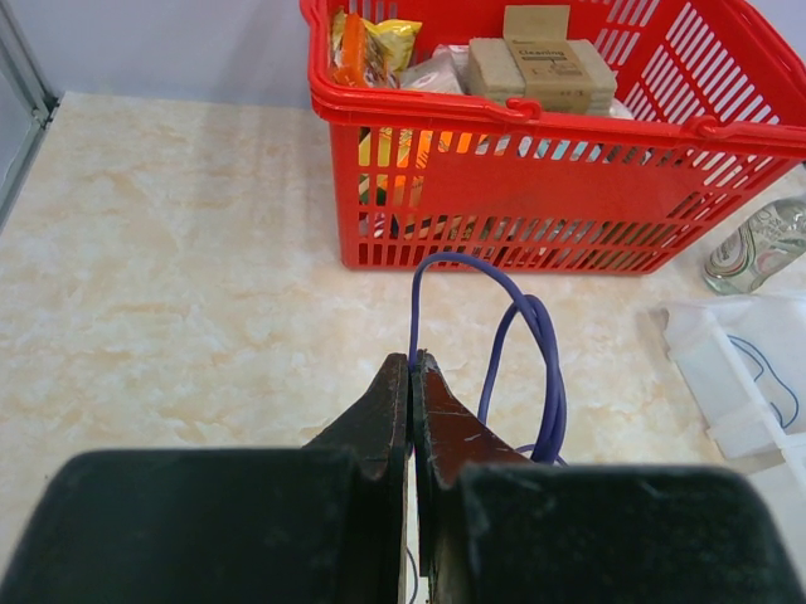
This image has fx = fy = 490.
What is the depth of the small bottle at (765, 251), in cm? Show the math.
Real size: about 6.4 cm
Edges: (744, 224), (780, 270)
Apparent size = sqrt((780 - 744)^2 + (270 - 224)^2) = 58 px
Depth = focal length * real size / apparent size = 490 * 6.4 / 58 = 54.1 cm
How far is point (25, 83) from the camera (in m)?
0.605
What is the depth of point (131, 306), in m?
0.474
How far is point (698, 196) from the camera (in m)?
0.461
